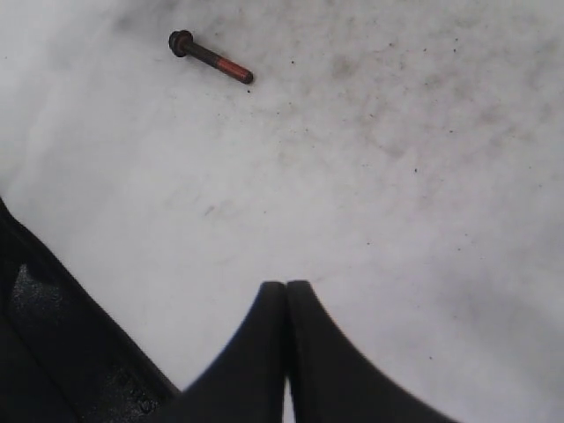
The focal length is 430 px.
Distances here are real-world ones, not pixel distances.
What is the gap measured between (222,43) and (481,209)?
0.211 m

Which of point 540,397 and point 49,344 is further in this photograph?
point 49,344

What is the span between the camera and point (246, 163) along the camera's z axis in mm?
303

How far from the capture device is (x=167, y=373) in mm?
315

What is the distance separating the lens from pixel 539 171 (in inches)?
8.91

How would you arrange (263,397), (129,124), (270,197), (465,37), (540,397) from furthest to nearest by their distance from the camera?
(129,124)
(270,197)
(465,37)
(540,397)
(263,397)

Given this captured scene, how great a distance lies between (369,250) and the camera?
26.0cm

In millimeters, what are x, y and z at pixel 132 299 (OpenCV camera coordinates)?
(-118, 82, 337)

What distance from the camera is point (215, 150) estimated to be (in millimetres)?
315

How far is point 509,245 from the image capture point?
22.9 cm

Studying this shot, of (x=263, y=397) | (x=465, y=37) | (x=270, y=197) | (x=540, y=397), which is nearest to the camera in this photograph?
(x=263, y=397)

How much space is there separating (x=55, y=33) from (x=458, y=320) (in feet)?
1.347

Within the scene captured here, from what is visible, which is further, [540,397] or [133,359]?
[133,359]

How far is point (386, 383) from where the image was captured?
0.231ft

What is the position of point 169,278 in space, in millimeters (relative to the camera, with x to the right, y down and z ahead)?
(-86, 64, 323)

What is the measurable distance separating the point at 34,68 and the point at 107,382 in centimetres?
29.2

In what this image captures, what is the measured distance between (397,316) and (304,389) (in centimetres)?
19.3

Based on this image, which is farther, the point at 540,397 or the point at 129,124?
the point at 129,124

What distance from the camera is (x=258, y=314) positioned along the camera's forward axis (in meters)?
0.095

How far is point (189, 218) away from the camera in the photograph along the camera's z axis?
321 millimetres

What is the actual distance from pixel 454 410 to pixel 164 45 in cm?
31.8

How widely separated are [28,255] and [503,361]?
38.0cm

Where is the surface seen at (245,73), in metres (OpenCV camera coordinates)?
(-0.027, -0.083, 0.302)
